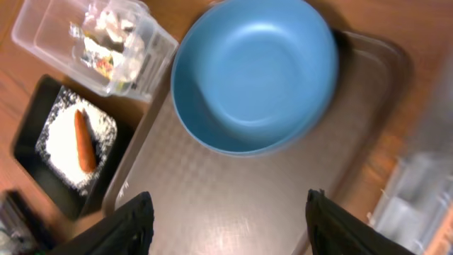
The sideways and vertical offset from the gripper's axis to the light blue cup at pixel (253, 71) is 1.5 in to the right and 0.3 in up.
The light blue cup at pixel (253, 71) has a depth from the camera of 12.5 in.
